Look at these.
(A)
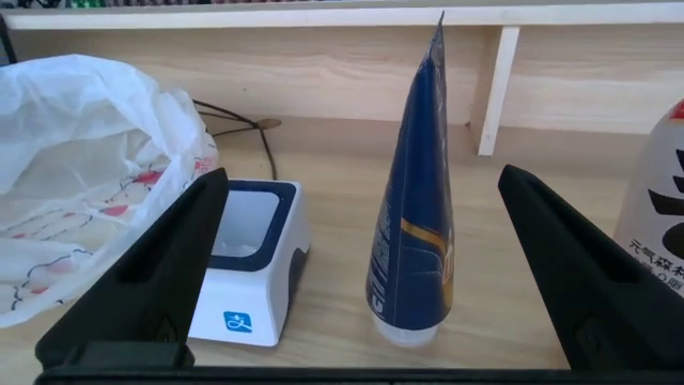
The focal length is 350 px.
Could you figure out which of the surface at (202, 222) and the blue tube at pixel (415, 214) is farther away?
Looks like the blue tube at pixel (415, 214).
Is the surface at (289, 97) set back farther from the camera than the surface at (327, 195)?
Yes
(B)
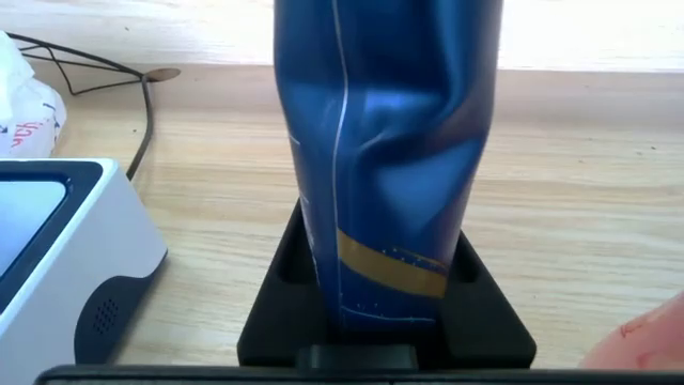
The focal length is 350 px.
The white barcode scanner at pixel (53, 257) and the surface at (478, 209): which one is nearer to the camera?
The white barcode scanner at pixel (53, 257) is in front.
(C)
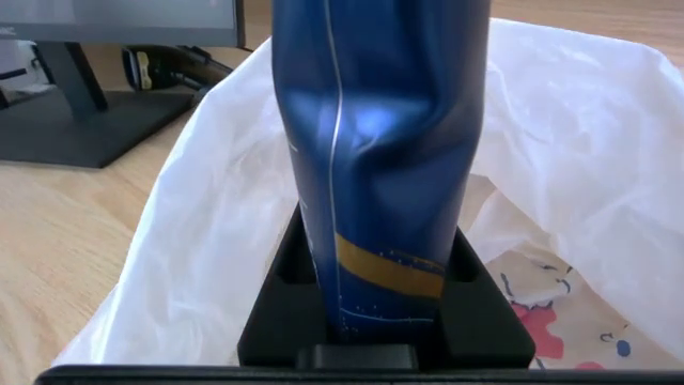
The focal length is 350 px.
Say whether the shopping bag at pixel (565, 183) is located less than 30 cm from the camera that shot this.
Yes
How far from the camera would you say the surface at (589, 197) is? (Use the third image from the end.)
The camera is 36.4 cm from the surface at (589, 197).
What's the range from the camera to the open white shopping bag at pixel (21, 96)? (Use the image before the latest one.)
Its depth is about 27.4 cm.
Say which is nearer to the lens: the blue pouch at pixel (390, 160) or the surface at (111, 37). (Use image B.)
The blue pouch at pixel (390, 160) is closer.
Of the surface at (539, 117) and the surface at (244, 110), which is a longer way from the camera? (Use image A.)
I'd go with the surface at (244, 110).
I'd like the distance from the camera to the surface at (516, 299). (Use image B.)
17.6 cm, roughly.
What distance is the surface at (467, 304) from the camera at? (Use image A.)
The camera is 26.2 cm from the surface at (467, 304).
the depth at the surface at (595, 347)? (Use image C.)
The surface at (595, 347) sits about 17.6 cm away.
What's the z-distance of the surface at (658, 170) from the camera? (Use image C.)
Maybe 14.4 cm.
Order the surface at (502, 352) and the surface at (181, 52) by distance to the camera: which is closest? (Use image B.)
Going with the surface at (502, 352).
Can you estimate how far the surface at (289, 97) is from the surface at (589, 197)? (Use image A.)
Best guess: 44.3 cm.
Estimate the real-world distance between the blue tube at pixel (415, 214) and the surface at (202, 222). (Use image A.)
That's roughly 9.5 cm.
